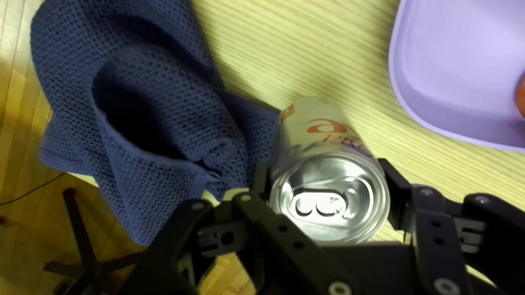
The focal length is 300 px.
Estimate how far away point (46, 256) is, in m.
1.428
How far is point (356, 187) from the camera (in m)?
0.137
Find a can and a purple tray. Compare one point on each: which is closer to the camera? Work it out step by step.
Can: at (329, 194), depth ≈ 13.6 cm
Purple tray: at (456, 55), depth ≈ 21.8 cm
Compare the depths: 13.6 < 21.8
Closer to the camera: can
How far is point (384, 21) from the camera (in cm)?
21.9
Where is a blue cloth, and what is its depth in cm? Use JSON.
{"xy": [150, 130], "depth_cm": 23.6}
